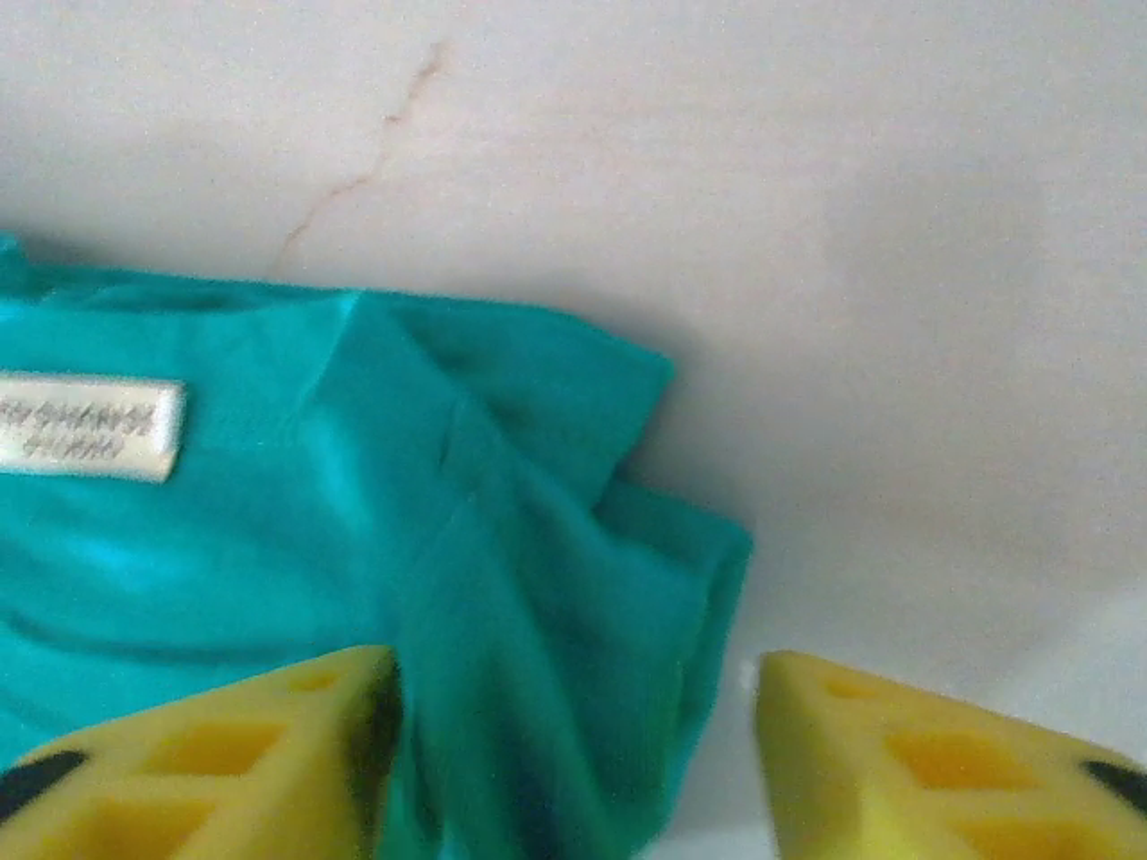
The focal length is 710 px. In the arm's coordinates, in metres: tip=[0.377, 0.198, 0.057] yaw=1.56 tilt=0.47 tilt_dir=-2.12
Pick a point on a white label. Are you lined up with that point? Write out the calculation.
White label: pixel (88, 427)
Going straight down, the gripper lands at: (599, 655)
Offset right in the image ≈ -0.090 m
Offset up in the image ≈ 0.027 m
Image right, in the arm's axes = (cos(yaw), sin(yaw)) = (cos(1.56), sin(1.56)) = (0.011, 1.000)
Image up, in the arm's axes = (-sin(yaw), cos(yaw)) = (-1.000, 0.011)
Move = offset right * image right + offset up * image up = -0.090 * (0.011, 1.000) + 0.027 * (-1.000, 0.011) = (-0.028, -0.090) m
Goal = tip + move = (0.377, 0.198) + (-0.028, -0.090) = (0.349, 0.108) m
Length of the move = sqrt((-0.028)^2 + (-0.090)^2) = 0.094 m
Lined up (within 0.02 m)? 0.094 >= 0.02, so no
